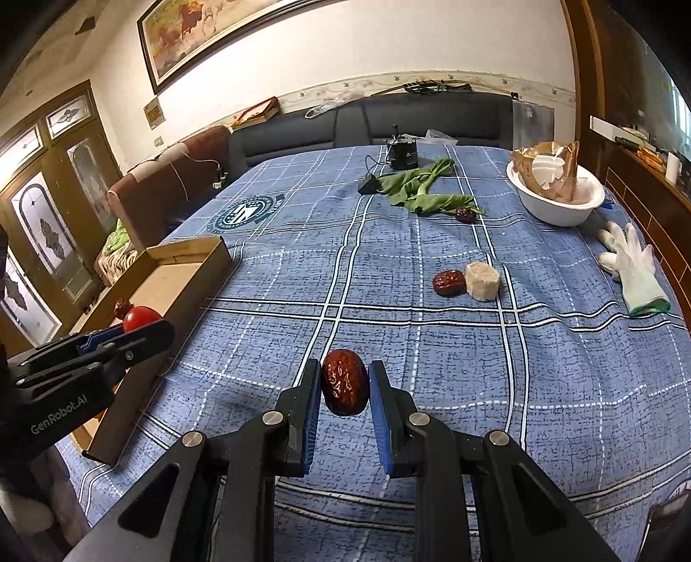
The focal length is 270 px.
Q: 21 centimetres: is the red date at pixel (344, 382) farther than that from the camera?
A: No.
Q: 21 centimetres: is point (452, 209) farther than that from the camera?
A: Yes.
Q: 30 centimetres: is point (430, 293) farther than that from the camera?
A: No.
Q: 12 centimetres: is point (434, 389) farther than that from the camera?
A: Yes.
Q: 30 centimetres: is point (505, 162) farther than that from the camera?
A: Yes.
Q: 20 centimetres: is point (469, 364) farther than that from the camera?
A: No.
